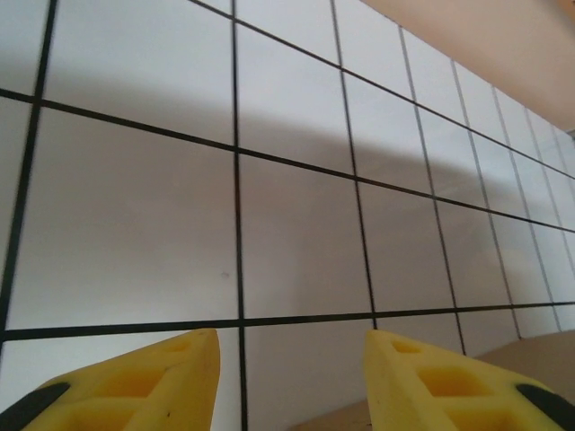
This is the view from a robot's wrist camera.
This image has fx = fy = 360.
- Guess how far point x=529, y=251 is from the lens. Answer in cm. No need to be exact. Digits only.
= 41
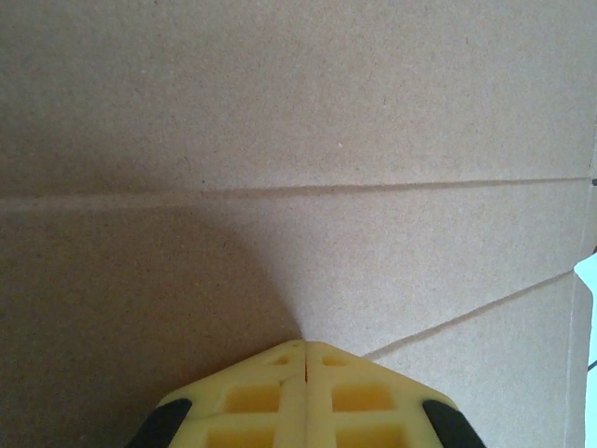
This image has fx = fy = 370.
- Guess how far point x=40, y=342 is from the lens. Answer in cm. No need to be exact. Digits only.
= 6
